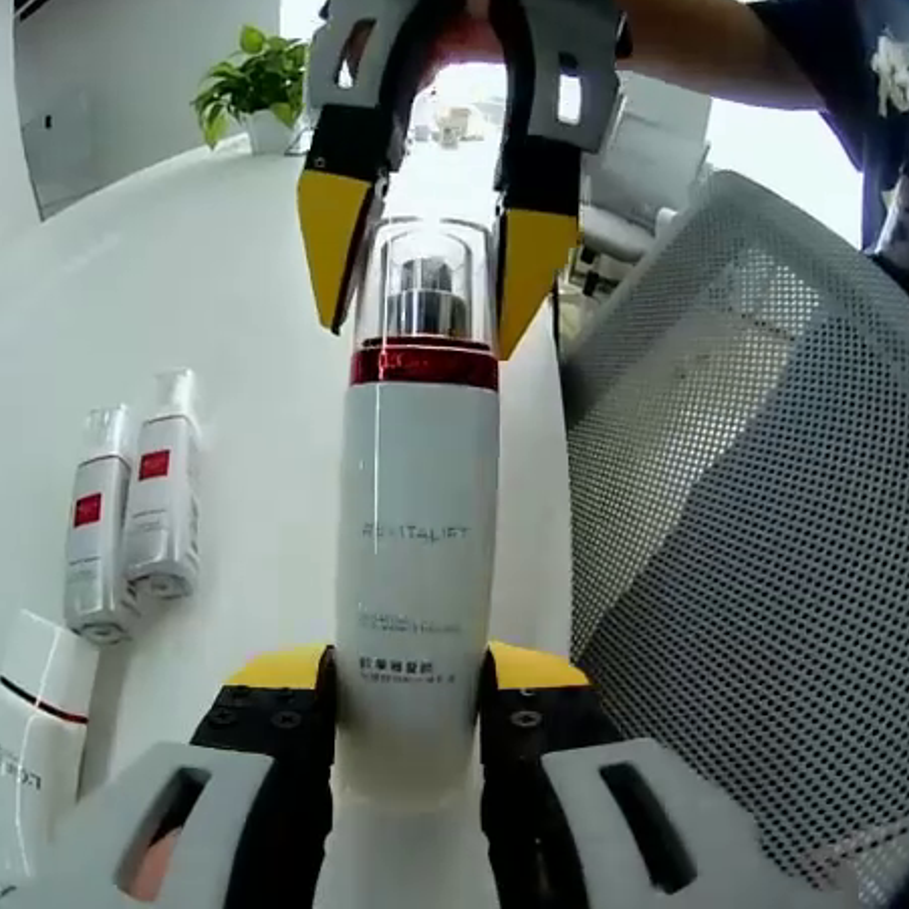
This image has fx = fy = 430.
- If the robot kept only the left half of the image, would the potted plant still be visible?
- yes
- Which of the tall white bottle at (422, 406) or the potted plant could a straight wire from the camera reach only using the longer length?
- the potted plant
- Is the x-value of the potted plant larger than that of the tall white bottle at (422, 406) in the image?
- no
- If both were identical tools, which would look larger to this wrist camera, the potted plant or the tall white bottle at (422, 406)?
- the tall white bottle
